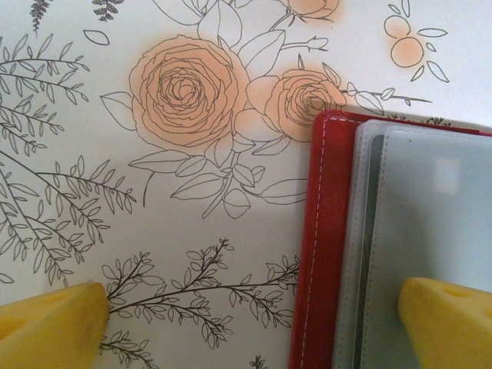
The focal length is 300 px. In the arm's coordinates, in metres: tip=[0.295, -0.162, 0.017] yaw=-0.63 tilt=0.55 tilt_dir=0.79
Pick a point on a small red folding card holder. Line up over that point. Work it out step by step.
Small red folding card holder: at (334, 131)
Where the gripper would land: (252, 290)
Offset right in the picture ≈ 0.027 m
Offset up in the picture ≈ 0.052 m
Picture right, in the arm's axes = (cos(yaw), sin(yaw)) = (cos(-0.63), sin(-0.63)) = (0.808, -0.589)
Picture up, in the arm's axes = (-sin(yaw), cos(yaw)) = (0.589, 0.808)
Move = offset right × picture right + offset up × picture up = 0.027 × (0.808, -0.589) + 0.052 × (0.589, 0.808) = (0.052, 0.026) m
Target = tip + move = (0.295, -0.162) + (0.052, 0.026) = (0.347, -0.136) m
Distance to move = √(0.052² + 0.026²) = 0.058 m
Already lined up (within 0.02 m)? 0.058 ≥ 0.02, so no
